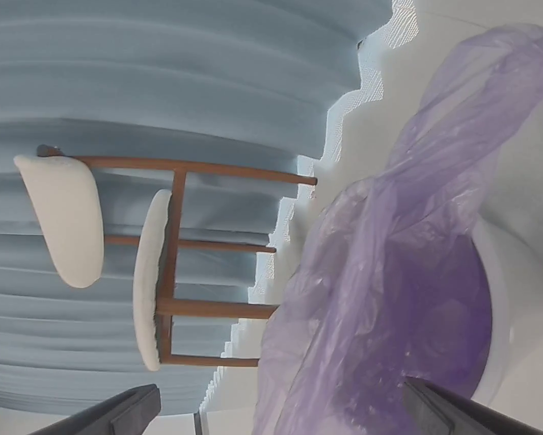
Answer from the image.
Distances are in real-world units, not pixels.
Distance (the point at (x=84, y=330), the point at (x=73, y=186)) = 90.8 cm.
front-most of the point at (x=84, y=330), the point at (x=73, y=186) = The point at (x=73, y=186).
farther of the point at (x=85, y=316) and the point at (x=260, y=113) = The point at (x=85, y=316).
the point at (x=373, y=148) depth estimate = 56.9 cm.
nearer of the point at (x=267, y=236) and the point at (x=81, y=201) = The point at (x=81, y=201).
